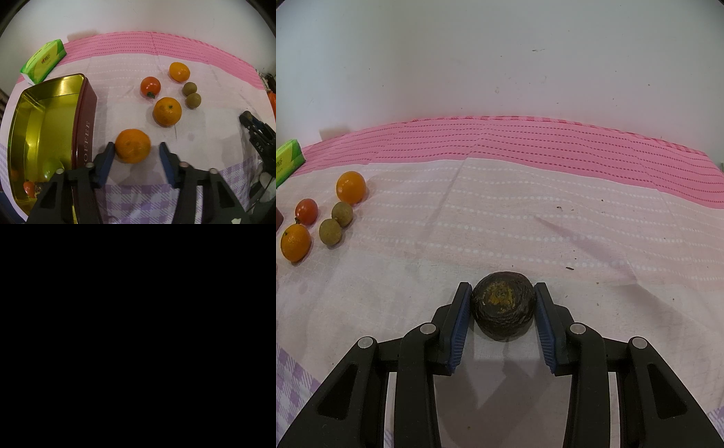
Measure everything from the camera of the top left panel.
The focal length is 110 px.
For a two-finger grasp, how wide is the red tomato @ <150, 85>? ~30 millimeters.
